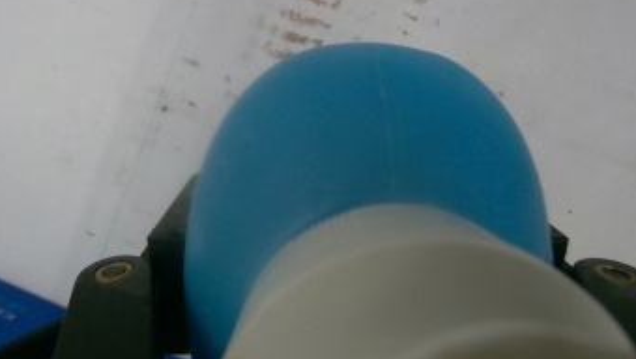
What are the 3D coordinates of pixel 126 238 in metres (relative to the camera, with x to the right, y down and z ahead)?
(-0.121, 0.037, 0.250)

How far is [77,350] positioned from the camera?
0.06 metres

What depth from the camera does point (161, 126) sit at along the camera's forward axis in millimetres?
238

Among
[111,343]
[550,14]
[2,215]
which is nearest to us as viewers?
[111,343]

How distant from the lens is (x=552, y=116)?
0.763 feet

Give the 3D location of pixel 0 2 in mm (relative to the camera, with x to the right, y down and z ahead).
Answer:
(-190, -106, 229)

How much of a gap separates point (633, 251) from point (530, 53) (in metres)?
0.13

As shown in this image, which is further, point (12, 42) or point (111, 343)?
point (12, 42)

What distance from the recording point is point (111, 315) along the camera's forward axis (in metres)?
0.07

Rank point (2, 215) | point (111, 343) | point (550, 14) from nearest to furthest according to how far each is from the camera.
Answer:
point (111, 343) < point (550, 14) < point (2, 215)

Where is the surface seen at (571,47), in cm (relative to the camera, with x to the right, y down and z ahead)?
(13.8, -7.2, 22.6)

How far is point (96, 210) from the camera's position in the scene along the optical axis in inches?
9.74

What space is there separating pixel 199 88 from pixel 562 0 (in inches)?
8.12

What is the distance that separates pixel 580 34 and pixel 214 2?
203 mm

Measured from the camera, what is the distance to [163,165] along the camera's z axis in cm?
24.1

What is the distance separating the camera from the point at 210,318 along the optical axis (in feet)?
0.26

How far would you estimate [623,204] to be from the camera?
0.788 feet

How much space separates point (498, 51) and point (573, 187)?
0.09 metres

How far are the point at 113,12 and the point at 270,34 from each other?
0.307ft

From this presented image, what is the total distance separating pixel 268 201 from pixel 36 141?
9.18 inches

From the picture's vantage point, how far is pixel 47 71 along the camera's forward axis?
23.4 cm

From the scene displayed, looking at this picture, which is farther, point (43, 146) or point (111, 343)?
point (43, 146)
